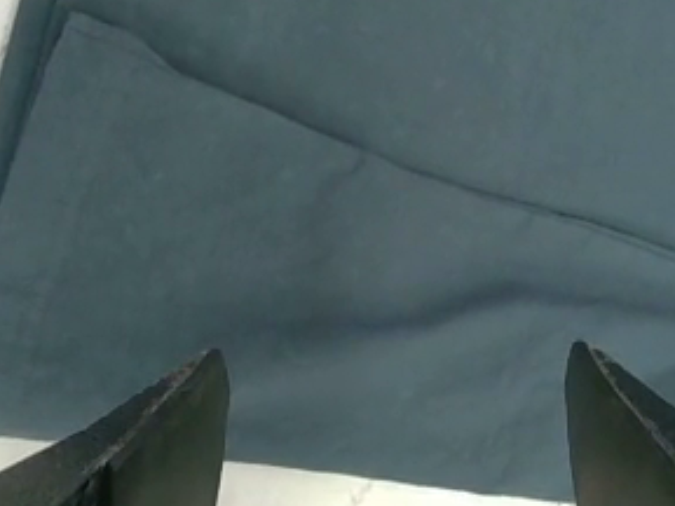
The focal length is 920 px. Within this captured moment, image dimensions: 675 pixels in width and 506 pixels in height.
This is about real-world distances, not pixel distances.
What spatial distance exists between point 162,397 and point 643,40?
0.992ft

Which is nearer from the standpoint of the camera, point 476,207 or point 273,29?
point 273,29

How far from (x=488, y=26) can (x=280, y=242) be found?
0.112m

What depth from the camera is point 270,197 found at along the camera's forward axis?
0.307 meters

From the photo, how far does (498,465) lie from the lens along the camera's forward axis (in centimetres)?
35.8

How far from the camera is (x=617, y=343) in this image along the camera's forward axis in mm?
375

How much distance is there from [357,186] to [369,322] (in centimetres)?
4.9

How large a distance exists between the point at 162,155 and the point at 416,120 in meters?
0.092

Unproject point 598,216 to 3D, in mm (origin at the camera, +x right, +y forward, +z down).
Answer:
(106, 366, -15)

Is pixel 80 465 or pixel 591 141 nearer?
pixel 80 465

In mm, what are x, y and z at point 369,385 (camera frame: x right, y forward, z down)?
(12, 331, 47)

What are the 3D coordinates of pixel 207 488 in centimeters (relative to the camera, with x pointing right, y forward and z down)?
(-1.9, 13.9, 3.5)

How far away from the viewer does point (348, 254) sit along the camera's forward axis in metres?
0.321

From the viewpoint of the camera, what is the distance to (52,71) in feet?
0.895

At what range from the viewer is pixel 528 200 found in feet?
1.149

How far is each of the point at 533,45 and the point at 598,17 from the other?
34 mm

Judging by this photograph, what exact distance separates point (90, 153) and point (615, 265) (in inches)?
8.33

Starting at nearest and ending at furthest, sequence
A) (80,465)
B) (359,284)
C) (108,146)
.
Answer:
1. (80,465)
2. (108,146)
3. (359,284)

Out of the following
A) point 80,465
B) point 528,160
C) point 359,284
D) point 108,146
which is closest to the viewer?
point 80,465

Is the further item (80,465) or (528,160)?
(528,160)

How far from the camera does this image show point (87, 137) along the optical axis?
0.278m

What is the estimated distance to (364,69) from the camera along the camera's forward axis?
31.6 cm

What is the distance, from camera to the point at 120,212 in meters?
0.288
